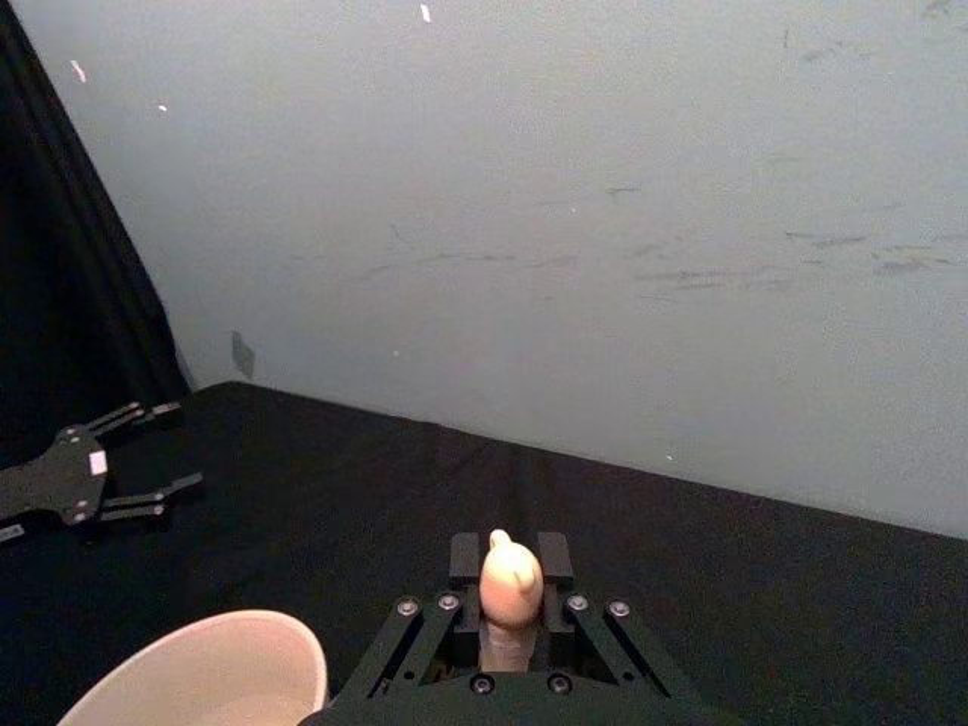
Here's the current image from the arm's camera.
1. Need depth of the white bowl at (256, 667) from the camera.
Roughly 0.310 m.
